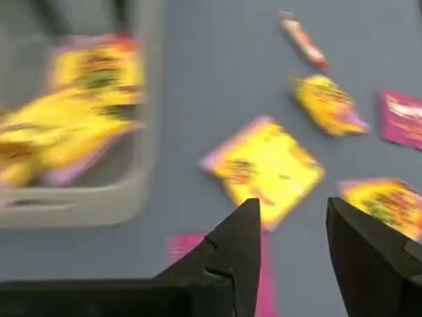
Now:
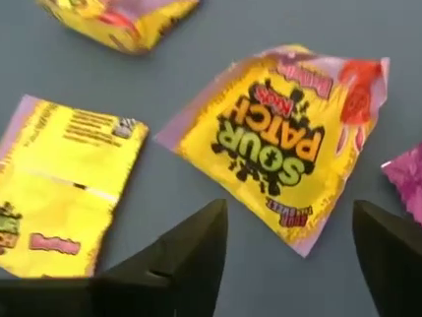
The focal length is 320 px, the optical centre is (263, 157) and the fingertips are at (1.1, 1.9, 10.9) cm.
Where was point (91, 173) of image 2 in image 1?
[293, 175]
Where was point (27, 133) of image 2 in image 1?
[263, 134]
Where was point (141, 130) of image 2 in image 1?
[321, 170]
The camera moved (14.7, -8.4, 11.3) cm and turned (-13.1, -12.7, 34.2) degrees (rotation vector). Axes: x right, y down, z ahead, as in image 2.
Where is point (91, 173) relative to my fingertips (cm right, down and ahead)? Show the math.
In image 1: (293, 175)
Lens distortion: small
Without the rotation = (293, 175) rotated by (13.1, 12.7, -34.2) degrees = (348, 61)
Parallax in x = 348 - 91 = 257 px
Pixels from centre = 348 - 263 = 85 px
Depth = (focal length · move right - pixels from centre · move ahead) / parallax = (320 · 14.7 - 85 · 11.3) / 257 = (4704 - 960.5) / 257 = 3743.5 / 257 = 14.6 cm
Right of the camera = (x - centre x) · depth / focal length = (91 - 263) · 14.6 / 320 = -7.8 cm
Down from the camera = (y - centre y) · depth / focal length = (173 - 157) · 14.6 / 320 = 0.7 cm
From the fingertips = (right, down, depth) - fingertips = (-7.8, 0.7, 14.6) - (1.1, 1.9, 10.9) = (-8.9, -1.2, 3.7) cm
Between the fingers? no
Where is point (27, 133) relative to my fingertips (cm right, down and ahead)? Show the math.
In image 1: (263, 134)
Lens distortion: small
Without the rotation = (263, 134) rotated by (13.1, 12.7, -34.2) degrees = (296, 44)
Parallax in x = 296 - 27 = 269 px
Pixels from centre = 296 - 263 = 33 px
Depth = (focal length · move right - pixels from centre · move ahead) / parallax = (320 · 14.7 - 33 · 11.3) / 269 = (4704 - 372.9) / 269 = 4331.1 / 269 = 16.1 cm
Right of the camera = (x - centre x) · depth / focal length = (27 - 263) · 16.1 / 320 = -11.9 cm
Down from the camera = (y - centre y) · depth / focal length = (133 - 157) · 16.1 / 320 = -1.2 cm
From the fingertips = (right, down, depth) - fingertips = (-11.9, -1.2, 16.1) - (1.1, 1.9, 10.9) = (-13.0, -3.1, 5.2) cm
Between the fingers? no
